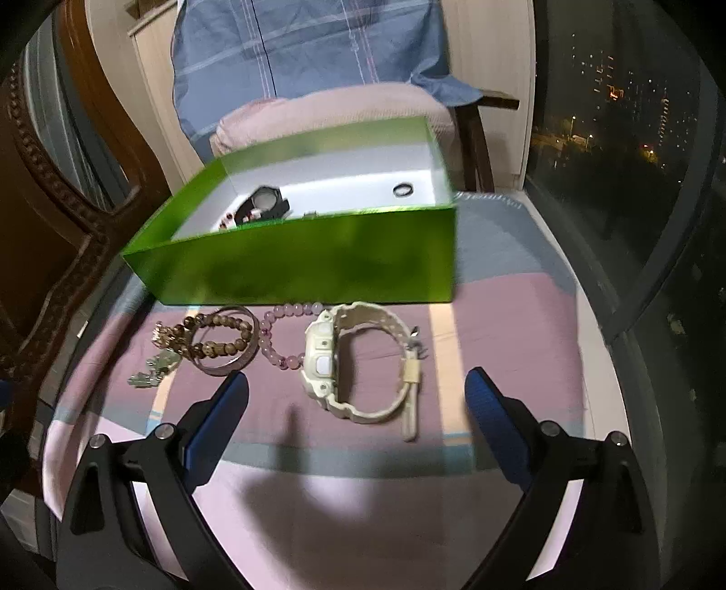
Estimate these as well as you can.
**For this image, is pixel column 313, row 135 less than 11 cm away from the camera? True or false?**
false

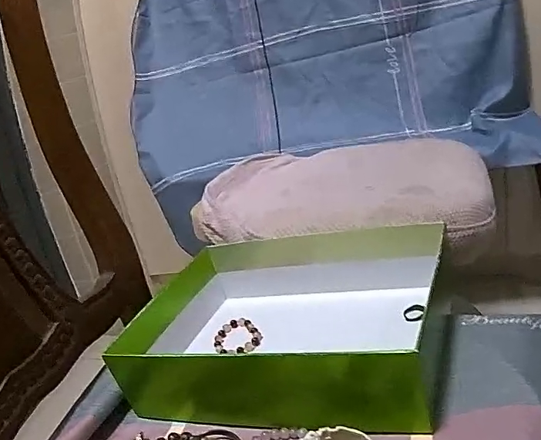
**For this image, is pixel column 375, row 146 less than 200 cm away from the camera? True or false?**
true

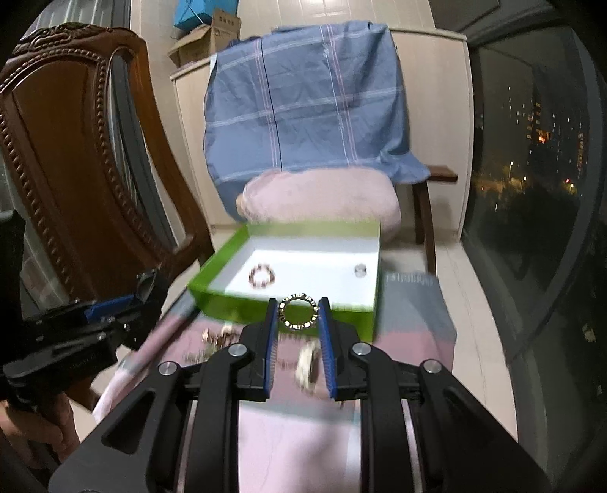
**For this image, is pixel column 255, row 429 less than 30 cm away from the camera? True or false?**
true

